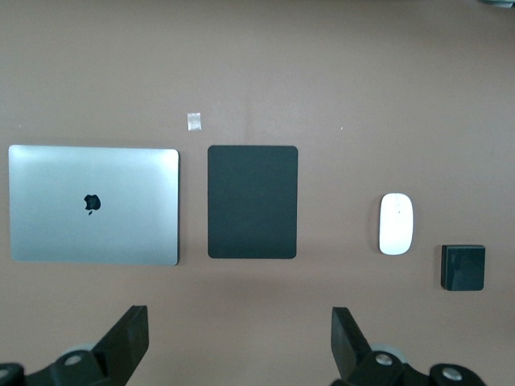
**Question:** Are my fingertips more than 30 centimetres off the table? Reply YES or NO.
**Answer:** YES

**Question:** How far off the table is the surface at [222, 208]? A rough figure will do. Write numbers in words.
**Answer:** zero centimetres

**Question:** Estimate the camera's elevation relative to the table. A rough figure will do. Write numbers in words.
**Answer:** fifty-seven centimetres

